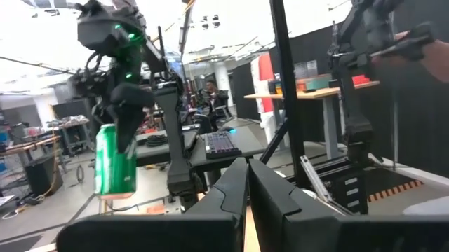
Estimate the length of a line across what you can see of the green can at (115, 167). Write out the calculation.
Physical span ~ 12.3 cm
Opposite edges: (115, 127), (115, 199)
Apparent span = 199 - 127 = 72 px
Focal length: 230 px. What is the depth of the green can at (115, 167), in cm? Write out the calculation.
Depth = focal length * physical span / apparent span = 230 * 12.3 / 72 = 39.3 cm
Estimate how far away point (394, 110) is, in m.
2.326
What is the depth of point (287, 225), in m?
0.057
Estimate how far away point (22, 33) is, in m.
3.504
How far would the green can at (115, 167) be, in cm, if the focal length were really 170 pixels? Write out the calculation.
Depth = focal length * physical span / apparent span = 170 * 12.3 / 72 = 29.0 cm
